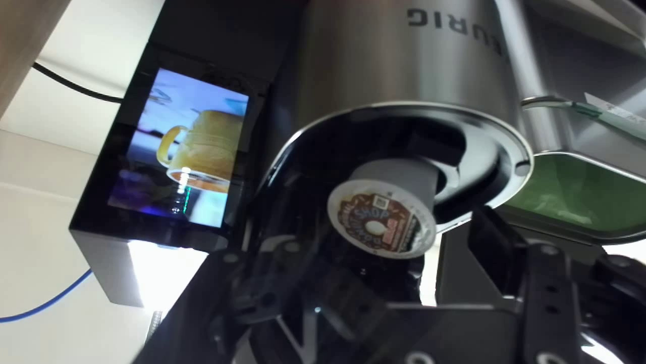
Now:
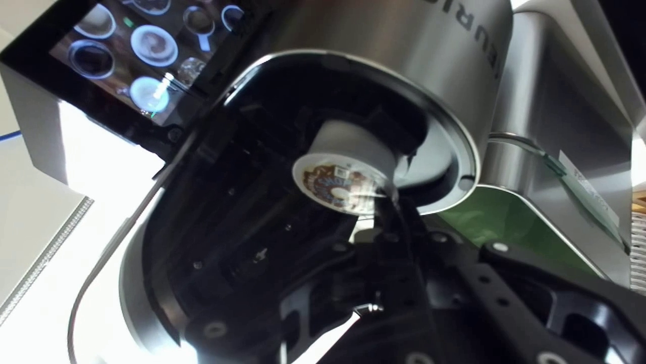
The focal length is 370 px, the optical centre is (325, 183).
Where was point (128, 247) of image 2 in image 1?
hidden
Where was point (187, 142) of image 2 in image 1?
[247, 231]
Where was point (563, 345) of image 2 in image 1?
on the gripper
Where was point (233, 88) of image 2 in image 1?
[273, 169]
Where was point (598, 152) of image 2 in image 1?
[620, 77]
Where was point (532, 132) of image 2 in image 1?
[549, 87]
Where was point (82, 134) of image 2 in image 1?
[152, 261]
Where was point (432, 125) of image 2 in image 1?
[468, 131]
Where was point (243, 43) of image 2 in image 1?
[257, 122]
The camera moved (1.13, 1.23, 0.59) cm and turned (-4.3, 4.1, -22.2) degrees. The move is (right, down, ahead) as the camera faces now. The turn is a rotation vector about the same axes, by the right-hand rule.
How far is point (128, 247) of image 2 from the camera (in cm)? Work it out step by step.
Same point in image 1: hidden, so can't triangulate
Depth by eye ≈ 18.0 cm
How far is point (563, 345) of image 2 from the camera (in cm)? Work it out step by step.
Same point in image 1: it moves with the camera, so can't triangulate
Depth by eye ≈ 7.3 cm
